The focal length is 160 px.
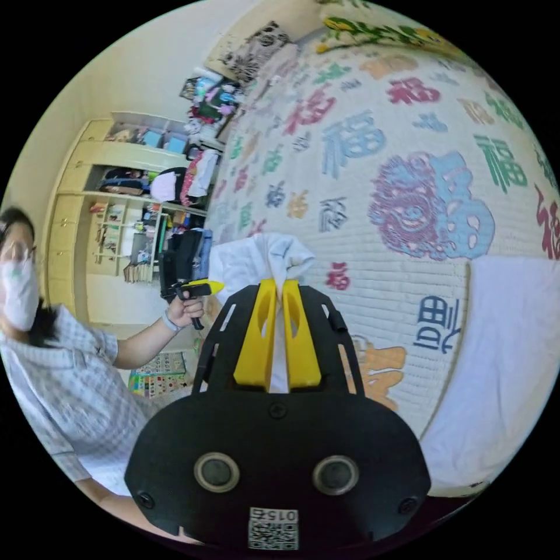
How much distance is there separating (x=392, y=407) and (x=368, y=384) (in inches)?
1.85

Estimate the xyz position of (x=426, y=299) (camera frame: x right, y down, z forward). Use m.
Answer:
(0.160, 0.018, 0.135)

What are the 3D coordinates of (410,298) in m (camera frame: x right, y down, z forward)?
(0.147, 0.017, 0.148)

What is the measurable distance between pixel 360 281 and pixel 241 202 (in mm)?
464

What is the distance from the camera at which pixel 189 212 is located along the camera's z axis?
6.073 ft

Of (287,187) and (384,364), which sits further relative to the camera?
(287,187)

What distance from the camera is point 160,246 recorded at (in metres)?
1.774

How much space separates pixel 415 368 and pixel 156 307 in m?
2.985

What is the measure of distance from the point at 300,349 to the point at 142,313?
299.2 cm

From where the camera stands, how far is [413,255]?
5.80 inches

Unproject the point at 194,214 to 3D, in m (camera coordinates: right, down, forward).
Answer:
(-1.127, -0.906, 1.900)

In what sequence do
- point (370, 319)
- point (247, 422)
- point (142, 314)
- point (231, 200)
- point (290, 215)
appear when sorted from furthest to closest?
point (142, 314), point (231, 200), point (290, 215), point (370, 319), point (247, 422)

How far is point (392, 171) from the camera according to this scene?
15.8 centimetres

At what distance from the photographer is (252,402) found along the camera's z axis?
4.6cm

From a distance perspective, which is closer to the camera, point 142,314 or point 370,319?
point 370,319

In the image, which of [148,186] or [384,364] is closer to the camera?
[384,364]

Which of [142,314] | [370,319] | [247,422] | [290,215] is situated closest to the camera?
[247,422]

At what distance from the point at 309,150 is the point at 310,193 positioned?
0.376 feet

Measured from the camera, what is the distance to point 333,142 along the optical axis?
227mm

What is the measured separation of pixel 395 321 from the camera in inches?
6.26

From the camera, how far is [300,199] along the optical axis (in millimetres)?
287

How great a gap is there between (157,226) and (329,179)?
223.6 cm

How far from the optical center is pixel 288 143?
0.324 metres
